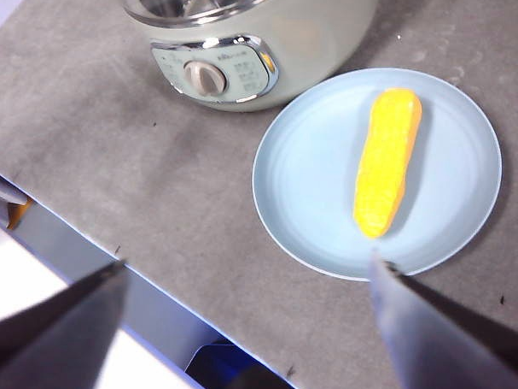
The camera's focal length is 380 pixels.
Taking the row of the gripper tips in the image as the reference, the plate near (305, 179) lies above it.
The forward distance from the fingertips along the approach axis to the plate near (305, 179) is 22.8 centimeters.
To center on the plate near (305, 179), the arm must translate right.
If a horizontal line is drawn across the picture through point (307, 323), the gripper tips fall above it.
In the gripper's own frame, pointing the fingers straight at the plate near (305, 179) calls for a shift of 5.1 centimeters to the right and 4.6 centimeters down.
